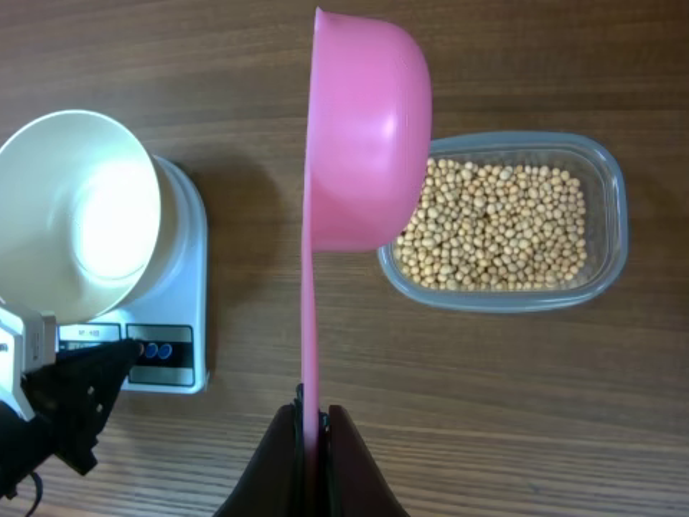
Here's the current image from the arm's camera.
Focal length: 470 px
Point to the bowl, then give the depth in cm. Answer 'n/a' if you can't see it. (x=68, y=213), 40.5 centimetres
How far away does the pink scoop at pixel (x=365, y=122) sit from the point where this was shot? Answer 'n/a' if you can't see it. Somewhere near 10.0 centimetres.
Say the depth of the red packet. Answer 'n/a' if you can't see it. n/a
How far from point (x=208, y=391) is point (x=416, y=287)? My estimate is 21.9 centimetres.
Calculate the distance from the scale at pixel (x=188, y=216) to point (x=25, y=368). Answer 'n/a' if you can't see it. Somewhere around 16.8 centimetres.
